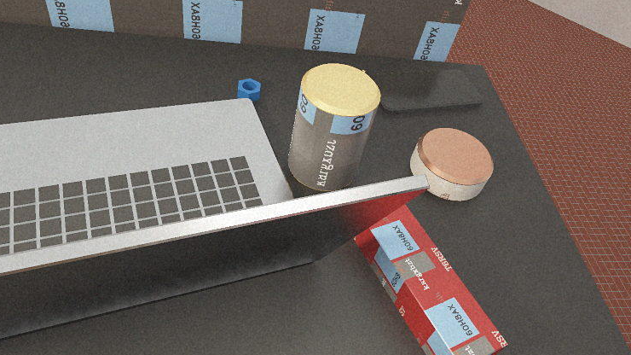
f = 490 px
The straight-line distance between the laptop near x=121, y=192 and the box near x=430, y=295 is twenty-nine centimetres.
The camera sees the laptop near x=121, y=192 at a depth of forty-four centimetres.
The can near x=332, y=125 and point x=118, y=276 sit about twenty-three centimetres from each other.
